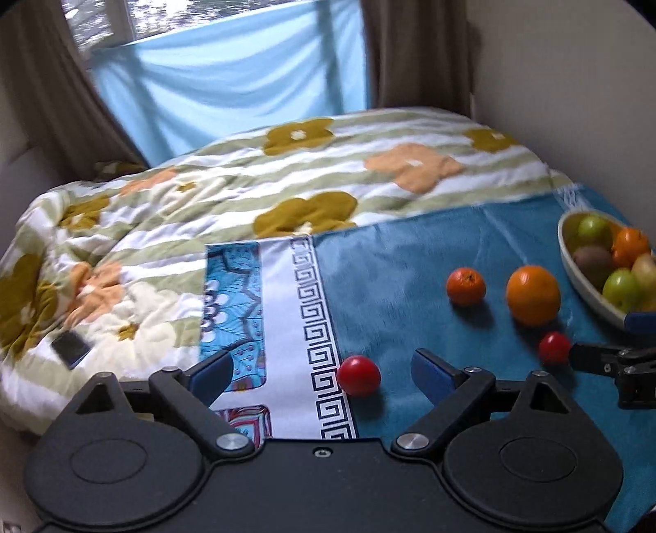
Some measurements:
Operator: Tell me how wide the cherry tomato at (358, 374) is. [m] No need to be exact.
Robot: 0.03 meters
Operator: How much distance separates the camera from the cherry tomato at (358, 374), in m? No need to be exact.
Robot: 0.22 meters
